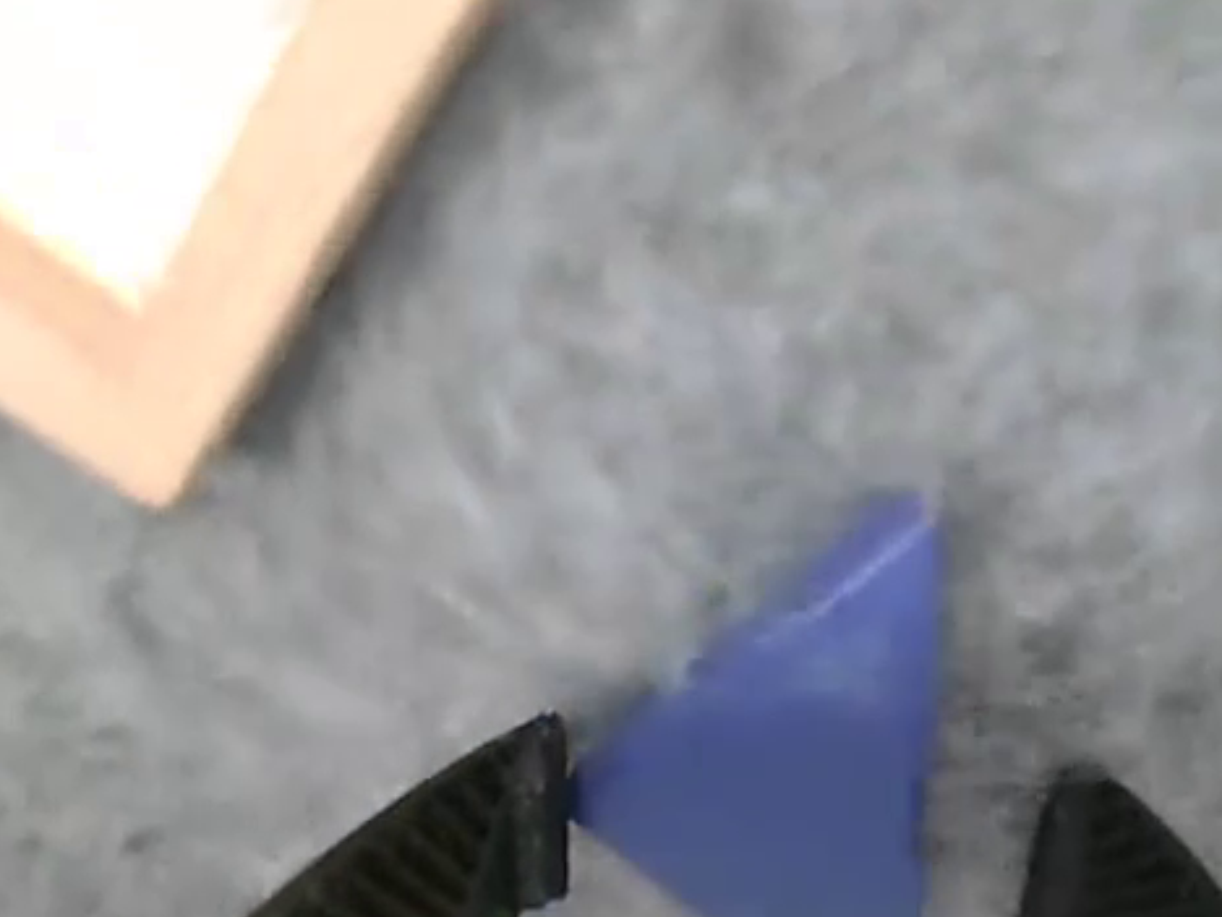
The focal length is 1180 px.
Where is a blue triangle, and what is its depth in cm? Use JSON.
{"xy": [826, 730], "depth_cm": 10.3}
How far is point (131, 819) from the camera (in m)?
0.132
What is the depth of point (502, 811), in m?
0.108
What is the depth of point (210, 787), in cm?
12.8
